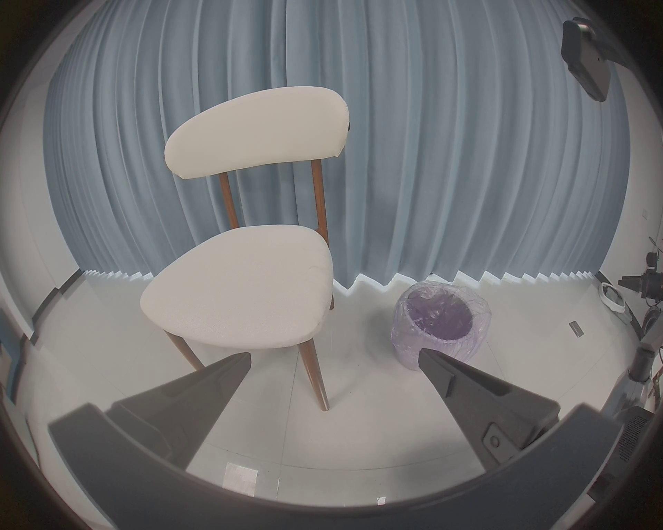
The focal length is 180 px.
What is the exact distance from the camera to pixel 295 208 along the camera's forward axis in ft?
2.109

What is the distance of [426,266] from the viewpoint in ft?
2.628

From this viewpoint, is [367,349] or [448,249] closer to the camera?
[367,349]

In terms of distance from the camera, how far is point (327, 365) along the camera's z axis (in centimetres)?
58.8

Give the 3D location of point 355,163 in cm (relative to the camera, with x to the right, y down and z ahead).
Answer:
(8.6, -36.6, 58.2)

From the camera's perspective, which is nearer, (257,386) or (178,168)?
(178,168)

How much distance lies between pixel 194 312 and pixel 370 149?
729 mm

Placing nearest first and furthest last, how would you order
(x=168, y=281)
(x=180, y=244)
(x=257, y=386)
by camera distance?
(x=168, y=281) → (x=257, y=386) → (x=180, y=244)

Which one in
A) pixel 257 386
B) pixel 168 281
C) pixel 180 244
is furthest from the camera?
pixel 180 244

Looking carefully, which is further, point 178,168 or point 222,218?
point 222,218

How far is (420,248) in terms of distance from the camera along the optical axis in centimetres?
78.0

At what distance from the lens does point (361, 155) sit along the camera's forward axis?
1.948 ft

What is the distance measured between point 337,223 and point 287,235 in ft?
1.053

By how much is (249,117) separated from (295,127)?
0.384ft

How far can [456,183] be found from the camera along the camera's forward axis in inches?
24.95

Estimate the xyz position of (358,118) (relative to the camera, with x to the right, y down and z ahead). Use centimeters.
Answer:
(9.3, -50.3, 50.2)

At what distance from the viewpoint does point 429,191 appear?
638 millimetres

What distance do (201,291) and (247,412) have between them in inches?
17.74

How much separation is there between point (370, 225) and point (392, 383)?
634 millimetres

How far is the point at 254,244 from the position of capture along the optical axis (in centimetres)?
41.6

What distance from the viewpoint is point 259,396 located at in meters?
0.490

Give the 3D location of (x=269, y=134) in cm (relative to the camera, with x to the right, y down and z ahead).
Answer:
(-14.8, -31.7, 35.8)

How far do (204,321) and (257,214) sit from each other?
57.7cm
